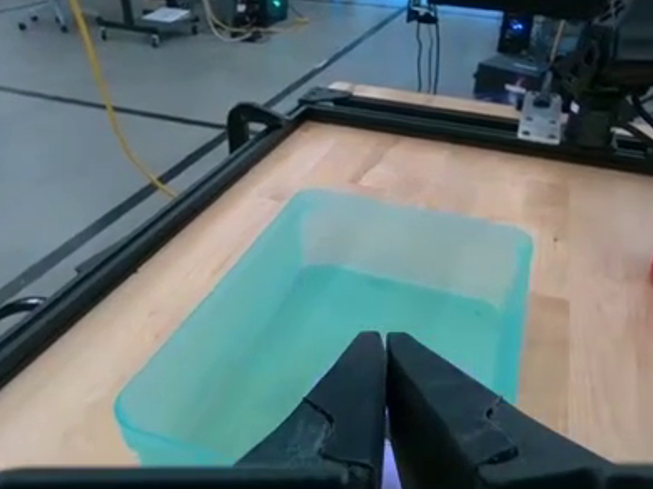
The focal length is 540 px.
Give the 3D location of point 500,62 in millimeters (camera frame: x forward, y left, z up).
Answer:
(3413, -1096, 1147)

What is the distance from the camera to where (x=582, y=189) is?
0.59m

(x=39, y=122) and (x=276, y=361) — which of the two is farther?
(x=39, y=122)

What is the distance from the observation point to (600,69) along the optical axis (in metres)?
0.58

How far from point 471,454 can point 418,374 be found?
0.03 meters

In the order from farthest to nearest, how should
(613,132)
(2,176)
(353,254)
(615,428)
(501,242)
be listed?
(2,176)
(613,132)
(353,254)
(501,242)
(615,428)

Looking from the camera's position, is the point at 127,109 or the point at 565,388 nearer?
the point at 565,388

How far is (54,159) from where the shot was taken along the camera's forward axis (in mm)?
2603

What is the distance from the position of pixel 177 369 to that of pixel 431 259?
0.21 metres

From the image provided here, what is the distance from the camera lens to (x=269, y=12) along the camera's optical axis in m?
4.95

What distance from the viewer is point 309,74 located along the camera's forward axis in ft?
12.37

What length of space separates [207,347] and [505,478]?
0.31 m

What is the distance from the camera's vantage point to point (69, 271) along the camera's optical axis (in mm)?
1863

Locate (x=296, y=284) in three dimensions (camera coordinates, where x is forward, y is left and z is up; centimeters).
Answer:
(44.1, 2.4, -3.3)

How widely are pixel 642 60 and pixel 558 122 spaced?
141 millimetres

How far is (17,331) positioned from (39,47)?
4600 millimetres

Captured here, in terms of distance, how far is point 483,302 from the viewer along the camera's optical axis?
0.43 meters

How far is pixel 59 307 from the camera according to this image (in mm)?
395

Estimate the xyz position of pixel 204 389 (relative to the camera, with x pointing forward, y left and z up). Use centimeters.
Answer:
(34.7, 7.9, -9.4)

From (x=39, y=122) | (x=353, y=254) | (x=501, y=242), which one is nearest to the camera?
(x=501, y=242)

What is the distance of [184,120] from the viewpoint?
9.937 feet

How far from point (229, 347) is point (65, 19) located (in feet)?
18.14
